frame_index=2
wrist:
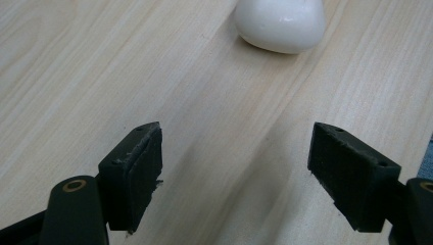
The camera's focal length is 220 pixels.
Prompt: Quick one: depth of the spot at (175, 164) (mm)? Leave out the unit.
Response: 127

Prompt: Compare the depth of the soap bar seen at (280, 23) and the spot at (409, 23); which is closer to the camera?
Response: soap bar seen at (280, 23)

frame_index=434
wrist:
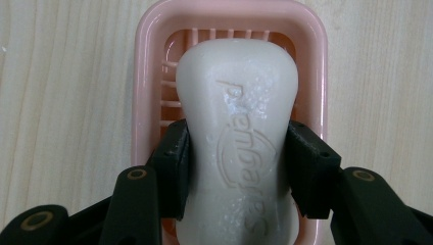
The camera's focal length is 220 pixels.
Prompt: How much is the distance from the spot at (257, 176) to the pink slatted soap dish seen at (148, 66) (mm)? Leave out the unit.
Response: 67

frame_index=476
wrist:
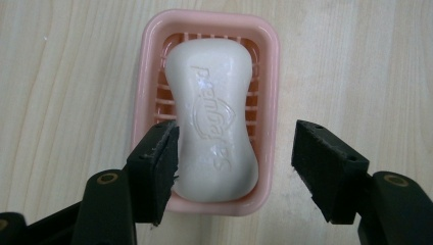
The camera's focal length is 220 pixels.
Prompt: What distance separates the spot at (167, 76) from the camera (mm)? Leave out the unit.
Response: 125

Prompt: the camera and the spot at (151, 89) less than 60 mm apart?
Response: no

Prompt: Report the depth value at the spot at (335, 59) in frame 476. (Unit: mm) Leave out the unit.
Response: 167

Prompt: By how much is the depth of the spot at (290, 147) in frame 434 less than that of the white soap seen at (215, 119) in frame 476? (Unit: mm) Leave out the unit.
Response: 35

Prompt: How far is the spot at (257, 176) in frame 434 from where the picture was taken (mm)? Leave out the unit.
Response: 73

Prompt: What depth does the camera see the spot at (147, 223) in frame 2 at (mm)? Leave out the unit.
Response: 120

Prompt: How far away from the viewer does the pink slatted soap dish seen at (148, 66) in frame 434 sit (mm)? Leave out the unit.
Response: 98

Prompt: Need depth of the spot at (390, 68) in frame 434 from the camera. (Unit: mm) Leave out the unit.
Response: 130

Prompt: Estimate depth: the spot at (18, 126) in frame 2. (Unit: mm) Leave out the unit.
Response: 132

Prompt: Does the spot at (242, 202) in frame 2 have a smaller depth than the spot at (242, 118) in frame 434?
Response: no

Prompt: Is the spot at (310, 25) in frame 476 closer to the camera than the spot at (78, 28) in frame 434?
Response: no

